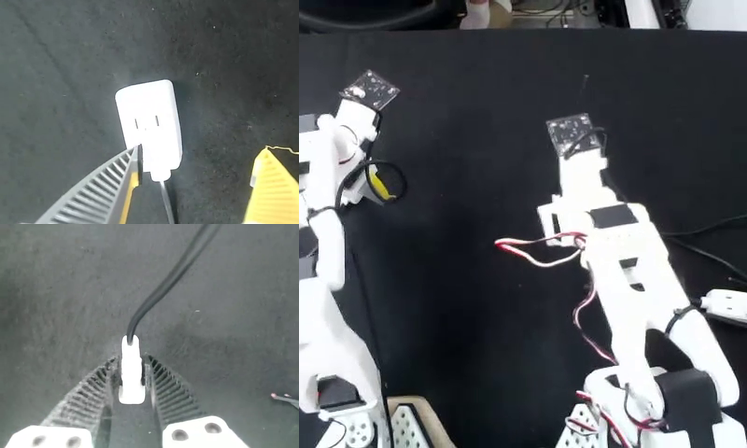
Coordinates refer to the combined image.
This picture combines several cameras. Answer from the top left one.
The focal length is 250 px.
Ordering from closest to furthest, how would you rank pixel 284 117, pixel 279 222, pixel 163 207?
pixel 279 222 → pixel 284 117 → pixel 163 207

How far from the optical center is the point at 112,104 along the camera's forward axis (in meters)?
0.201

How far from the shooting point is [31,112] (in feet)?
0.747

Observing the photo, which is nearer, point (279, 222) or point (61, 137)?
point (279, 222)

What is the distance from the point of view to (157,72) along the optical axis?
0.601 feet

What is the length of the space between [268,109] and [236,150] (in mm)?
35

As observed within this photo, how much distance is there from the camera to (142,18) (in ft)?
0.595

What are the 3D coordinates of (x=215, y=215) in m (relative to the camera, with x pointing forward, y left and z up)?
(0.184, -0.049, -0.077)

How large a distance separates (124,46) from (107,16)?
0.025 metres

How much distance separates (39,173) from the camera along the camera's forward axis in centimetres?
23.6

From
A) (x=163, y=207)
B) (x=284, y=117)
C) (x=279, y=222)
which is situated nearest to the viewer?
(x=279, y=222)

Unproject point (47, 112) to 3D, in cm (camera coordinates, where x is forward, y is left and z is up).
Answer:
(22.2, 8.9, -0.1)

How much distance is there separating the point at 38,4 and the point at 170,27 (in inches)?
4.42

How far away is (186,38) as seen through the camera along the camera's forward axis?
173 millimetres

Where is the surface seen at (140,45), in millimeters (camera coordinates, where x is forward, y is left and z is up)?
(185, 6, 49)

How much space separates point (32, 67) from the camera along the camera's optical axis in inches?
8.66

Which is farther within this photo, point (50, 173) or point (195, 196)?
point (50, 173)

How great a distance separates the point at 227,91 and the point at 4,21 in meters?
0.194

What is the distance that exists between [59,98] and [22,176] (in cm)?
9.1

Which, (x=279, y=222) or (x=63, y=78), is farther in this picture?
(x=63, y=78)

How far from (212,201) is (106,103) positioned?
111mm

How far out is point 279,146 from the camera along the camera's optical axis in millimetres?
162

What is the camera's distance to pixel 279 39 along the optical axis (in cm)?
15.4
